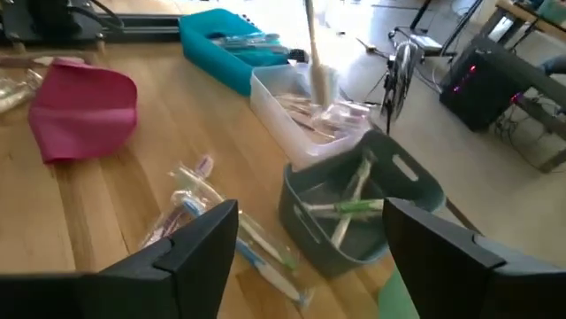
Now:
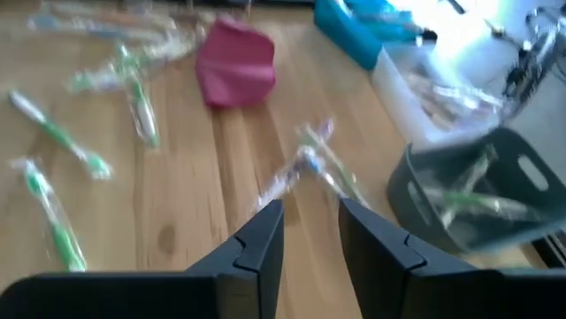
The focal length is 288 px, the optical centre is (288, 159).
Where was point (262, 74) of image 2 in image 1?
[119, 117]
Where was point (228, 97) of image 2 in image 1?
[75, 148]
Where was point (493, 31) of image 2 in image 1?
[367, 48]
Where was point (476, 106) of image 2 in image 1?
[348, 115]
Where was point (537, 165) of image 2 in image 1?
[405, 161]
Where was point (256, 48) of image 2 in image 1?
[111, 88]
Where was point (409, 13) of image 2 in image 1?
[275, 36]
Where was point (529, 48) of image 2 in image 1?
[394, 58]
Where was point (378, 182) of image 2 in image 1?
[270, 209]
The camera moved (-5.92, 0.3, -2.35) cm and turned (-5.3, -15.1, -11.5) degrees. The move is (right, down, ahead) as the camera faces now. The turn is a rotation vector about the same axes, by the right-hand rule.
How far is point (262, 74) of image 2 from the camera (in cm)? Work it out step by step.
In image 1: (119, 117)
Lens distortion: small
With the camera's turn undone = (119, 117) rotated by (5.3, 15.1, 11.5) degrees = (219, 72)
Parallax in x = 219 − 262 = -43 px
Pixels from centre = 219 − 288 = -69 px
Depth = (focal length × move right − pixels from centre × move ahead) ÷ parallax = (288 × (-5.92) − (-69) × (-2.35)) ÷ (-43) = (-1704.96 − 162.15) ÷ (-43) = -1867.11 ÷ (-43) = 43.4 cm
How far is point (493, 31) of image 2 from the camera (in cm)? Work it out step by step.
In image 1: (367, 48)
Lens distortion: small
With the camera's turn undone = (367, 48) rotated by (5.3, 15.1, 11.5) degrees = (491, 29)
Parallax in x = 491 − 493 = -2 px, too small to triangulate
Depth by eye ≈ 262.2 cm
